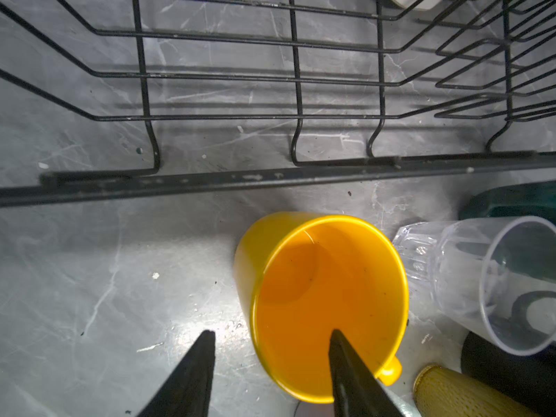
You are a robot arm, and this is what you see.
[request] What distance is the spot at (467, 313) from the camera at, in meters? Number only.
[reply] 0.157
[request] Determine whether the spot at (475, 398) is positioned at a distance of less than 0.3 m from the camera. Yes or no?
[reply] Yes.
